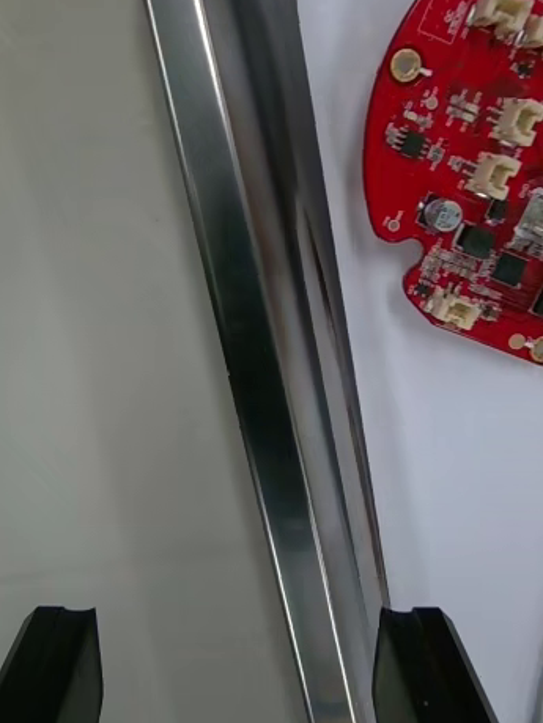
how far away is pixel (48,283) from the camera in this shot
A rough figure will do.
0.15 m
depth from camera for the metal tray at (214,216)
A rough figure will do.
0.11 m
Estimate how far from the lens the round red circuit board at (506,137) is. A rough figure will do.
0.12 m
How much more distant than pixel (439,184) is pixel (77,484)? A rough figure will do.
0.04 m
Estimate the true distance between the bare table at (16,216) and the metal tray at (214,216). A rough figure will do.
0.06 m
